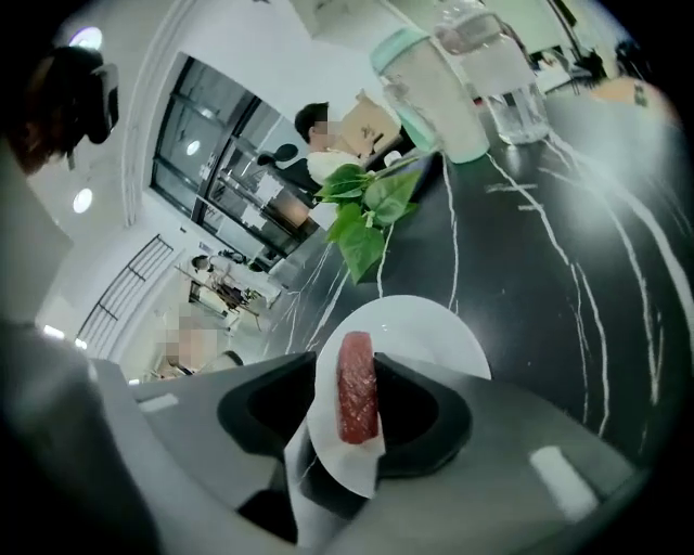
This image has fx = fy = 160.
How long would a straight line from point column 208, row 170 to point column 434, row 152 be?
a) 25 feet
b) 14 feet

b) 14 feet

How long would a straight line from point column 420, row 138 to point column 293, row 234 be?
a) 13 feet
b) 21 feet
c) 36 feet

a) 13 feet

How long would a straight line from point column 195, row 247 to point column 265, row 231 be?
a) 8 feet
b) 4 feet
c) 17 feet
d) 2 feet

a) 8 feet

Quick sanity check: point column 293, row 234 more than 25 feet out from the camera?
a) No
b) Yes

a) No

